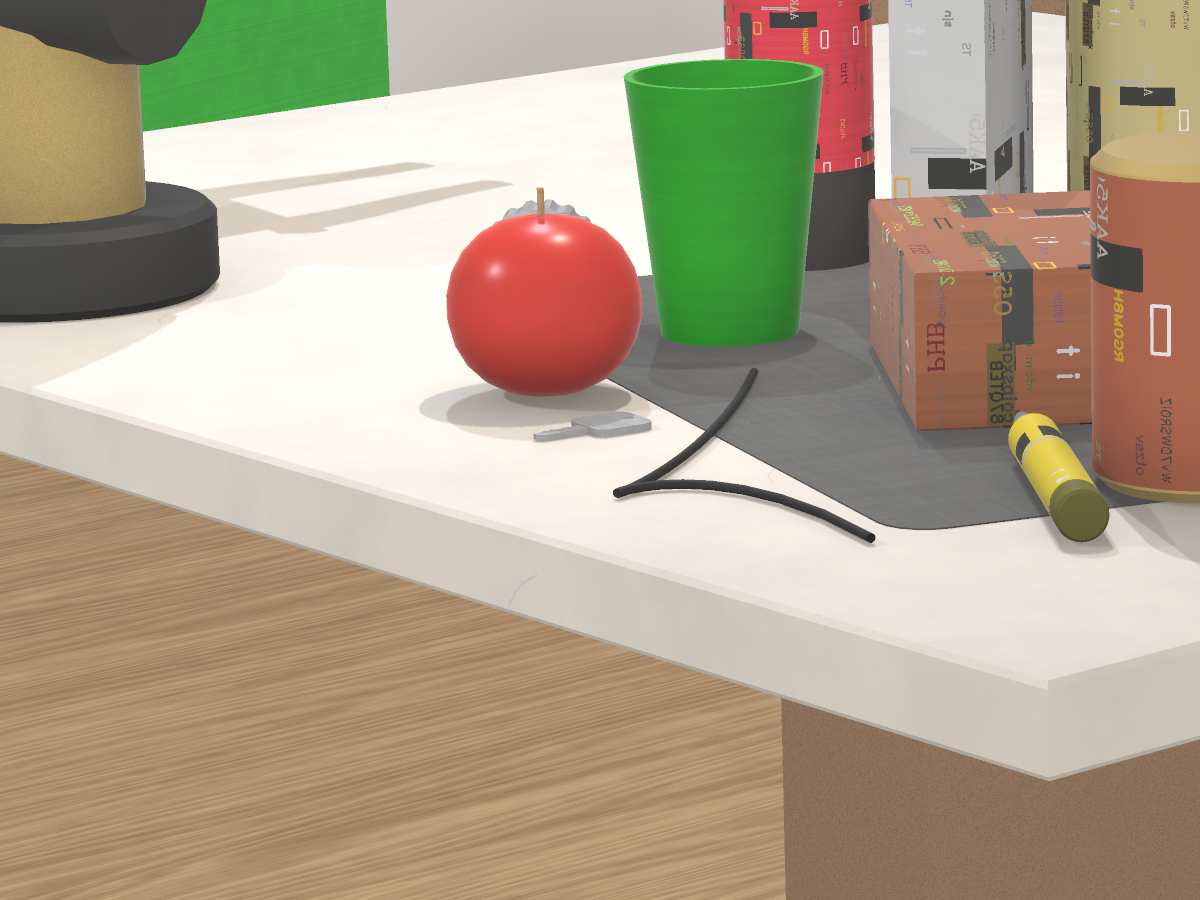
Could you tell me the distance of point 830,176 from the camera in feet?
6.29

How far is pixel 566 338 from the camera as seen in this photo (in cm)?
167.5

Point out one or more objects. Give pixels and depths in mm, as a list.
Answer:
- key (600, 426): 1648 mm
- cup (726, 193): 1764 mm

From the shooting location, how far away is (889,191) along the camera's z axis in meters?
2.10

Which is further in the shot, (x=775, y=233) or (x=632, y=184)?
(x=632, y=184)

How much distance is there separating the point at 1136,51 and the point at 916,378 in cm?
27.6

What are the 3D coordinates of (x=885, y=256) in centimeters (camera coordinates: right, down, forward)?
(10.3, -7.0, 171.2)

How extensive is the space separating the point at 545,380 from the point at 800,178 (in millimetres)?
152

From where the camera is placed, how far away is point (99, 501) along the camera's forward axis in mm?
5600

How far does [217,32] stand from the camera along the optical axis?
7.08 m

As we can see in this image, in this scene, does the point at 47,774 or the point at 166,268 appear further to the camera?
the point at 47,774

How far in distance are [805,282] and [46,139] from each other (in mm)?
307

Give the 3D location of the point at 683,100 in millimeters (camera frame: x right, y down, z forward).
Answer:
(31, -129, 1755)

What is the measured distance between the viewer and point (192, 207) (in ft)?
6.28

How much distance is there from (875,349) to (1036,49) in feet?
2.52

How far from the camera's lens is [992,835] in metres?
3.05

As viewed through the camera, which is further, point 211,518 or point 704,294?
point 704,294

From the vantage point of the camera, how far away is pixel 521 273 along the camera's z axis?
167.4cm
